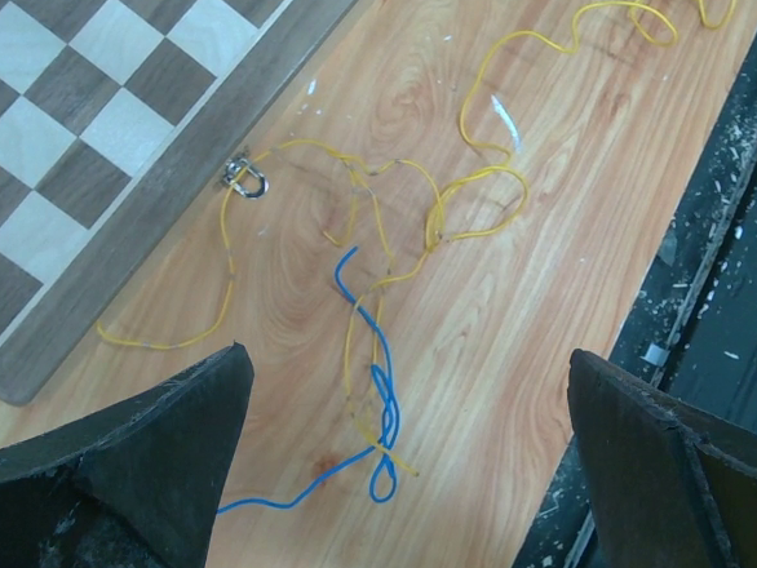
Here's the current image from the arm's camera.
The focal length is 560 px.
Q: Someone sees this photo reflected in a mirror. Which half, right or left, should they look at to find the part of the checkered chessboard at (x=22, y=123)? Format: JSON
A: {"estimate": "right"}
Q: Is the part of the checkered chessboard at (x=22, y=123) lost if only the right half of the frame is kept? Format: JSON
A: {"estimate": "yes"}
